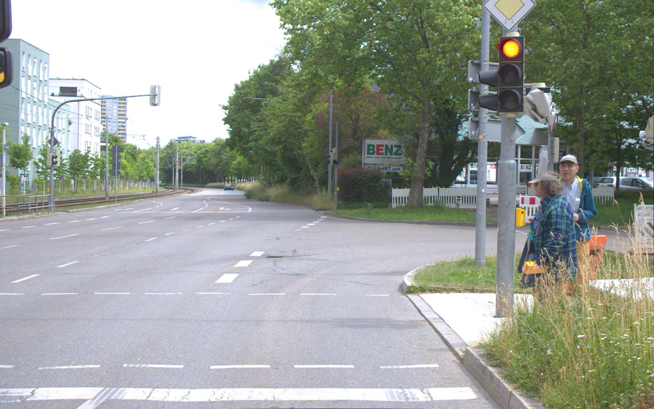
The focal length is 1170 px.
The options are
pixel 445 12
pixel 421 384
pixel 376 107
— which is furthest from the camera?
pixel 376 107

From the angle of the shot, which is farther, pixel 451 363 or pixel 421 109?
pixel 421 109

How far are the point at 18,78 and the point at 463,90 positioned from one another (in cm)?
4238

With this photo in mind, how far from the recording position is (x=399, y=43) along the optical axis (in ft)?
163

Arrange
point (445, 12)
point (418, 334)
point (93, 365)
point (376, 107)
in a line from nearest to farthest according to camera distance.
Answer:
point (93, 365)
point (418, 334)
point (445, 12)
point (376, 107)

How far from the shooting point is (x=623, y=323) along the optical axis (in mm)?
8515

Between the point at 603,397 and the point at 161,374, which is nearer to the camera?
the point at 603,397

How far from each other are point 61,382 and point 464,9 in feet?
131

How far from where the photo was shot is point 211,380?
9.33m

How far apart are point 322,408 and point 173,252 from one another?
54.9 feet

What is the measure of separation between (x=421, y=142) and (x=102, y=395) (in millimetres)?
50546

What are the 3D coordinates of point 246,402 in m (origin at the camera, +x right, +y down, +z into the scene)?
(-0.56, 1.44, 8.37)

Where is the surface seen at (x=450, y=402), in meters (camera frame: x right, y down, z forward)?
(0.90, 1.44, 8.37)

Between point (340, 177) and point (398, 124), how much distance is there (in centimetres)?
874

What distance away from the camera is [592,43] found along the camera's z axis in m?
46.0

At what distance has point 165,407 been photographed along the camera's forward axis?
8175mm

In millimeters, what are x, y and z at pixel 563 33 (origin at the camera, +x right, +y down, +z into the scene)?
(10278, -7142, 50214)

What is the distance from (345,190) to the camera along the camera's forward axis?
56.1m

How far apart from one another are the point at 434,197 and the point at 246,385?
139ft

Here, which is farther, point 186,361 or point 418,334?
point 418,334

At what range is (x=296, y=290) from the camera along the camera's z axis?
1677 centimetres

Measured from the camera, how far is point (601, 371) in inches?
265

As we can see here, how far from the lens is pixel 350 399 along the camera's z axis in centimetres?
840
